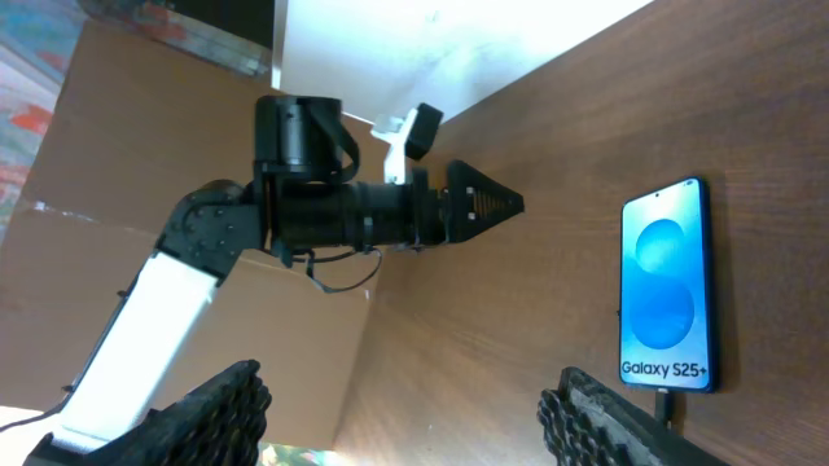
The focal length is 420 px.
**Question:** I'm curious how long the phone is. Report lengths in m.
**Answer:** 0.156m

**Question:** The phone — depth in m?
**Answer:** 0.310m

